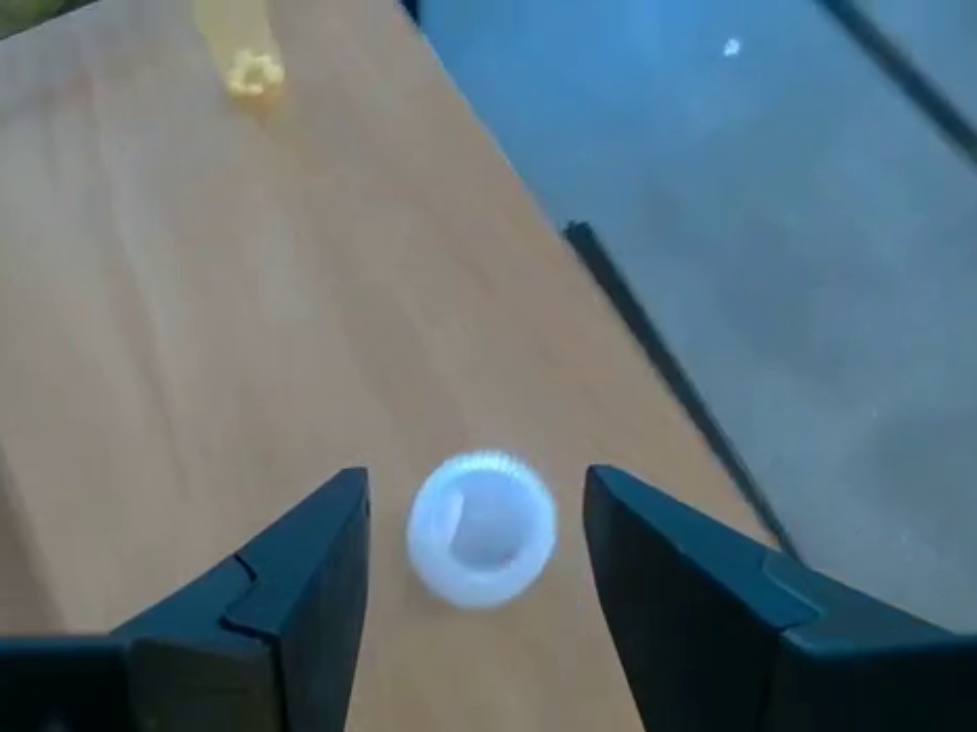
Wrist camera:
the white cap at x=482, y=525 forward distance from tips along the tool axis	2.9 cm.
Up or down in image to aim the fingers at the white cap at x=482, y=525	Down.
